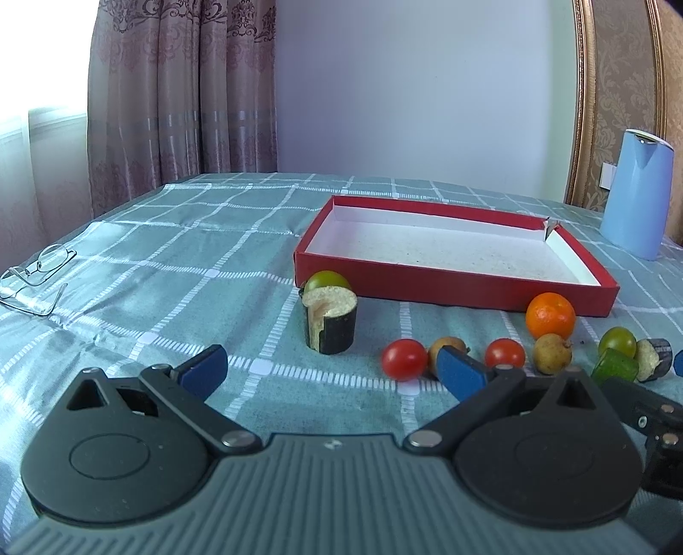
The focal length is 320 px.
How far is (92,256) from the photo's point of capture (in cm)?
31.6

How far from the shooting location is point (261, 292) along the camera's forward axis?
0.861 feet

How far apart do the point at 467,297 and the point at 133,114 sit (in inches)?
39.09

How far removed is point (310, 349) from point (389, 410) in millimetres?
68

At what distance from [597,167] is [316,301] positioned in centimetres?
114.5

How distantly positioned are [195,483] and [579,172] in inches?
47.50

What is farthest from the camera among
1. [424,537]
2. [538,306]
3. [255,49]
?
[255,49]

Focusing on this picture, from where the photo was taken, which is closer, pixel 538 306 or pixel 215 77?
pixel 538 306

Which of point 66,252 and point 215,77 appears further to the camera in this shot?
point 215,77

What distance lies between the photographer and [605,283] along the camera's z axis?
239mm

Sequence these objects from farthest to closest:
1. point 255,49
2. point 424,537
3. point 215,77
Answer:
point 255,49, point 215,77, point 424,537

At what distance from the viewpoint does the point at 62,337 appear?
0.184 m

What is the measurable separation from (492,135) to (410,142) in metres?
0.320

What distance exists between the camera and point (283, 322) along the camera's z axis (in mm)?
229

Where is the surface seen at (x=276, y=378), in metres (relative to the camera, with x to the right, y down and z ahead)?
(-0.034, 0.064, 0.180)

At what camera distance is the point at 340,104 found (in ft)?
3.833

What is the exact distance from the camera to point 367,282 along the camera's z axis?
0.825 feet

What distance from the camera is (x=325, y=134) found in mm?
1250

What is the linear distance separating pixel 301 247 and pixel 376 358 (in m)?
0.121

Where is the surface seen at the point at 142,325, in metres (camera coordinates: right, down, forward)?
(-0.148, 0.042, 0.212)

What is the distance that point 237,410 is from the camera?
0.155 metres

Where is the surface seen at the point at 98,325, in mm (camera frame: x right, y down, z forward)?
(-191, 44, 205)

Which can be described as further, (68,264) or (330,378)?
(68,264)
